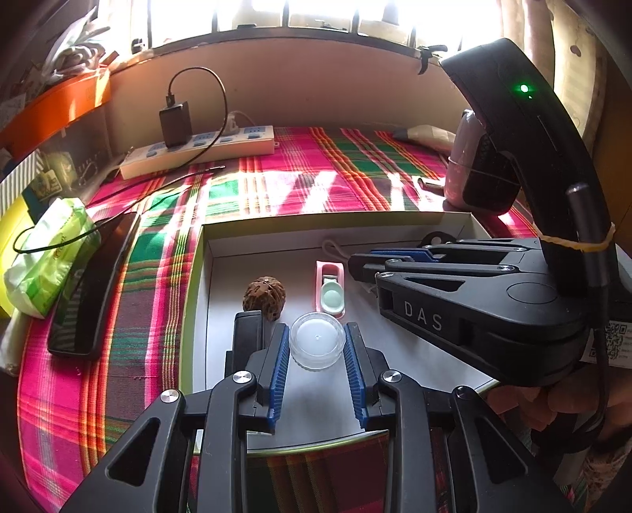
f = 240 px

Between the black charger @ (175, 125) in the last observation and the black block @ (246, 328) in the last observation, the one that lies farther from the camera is the black charger.
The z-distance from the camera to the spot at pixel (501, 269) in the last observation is 7 cm.
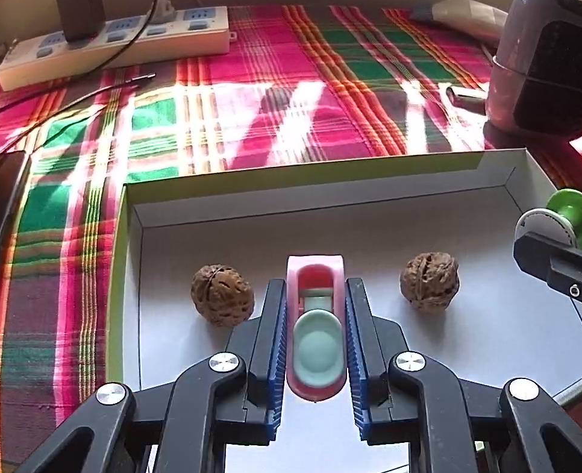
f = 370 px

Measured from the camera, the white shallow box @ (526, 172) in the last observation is 20 cm away.
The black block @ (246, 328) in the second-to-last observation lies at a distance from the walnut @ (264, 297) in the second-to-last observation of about 2 cm.
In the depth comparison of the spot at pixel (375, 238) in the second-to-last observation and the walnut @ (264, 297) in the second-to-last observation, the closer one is the walnut @ (264, 297) in the second-to-last observation.
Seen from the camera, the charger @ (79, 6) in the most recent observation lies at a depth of 26 cm.
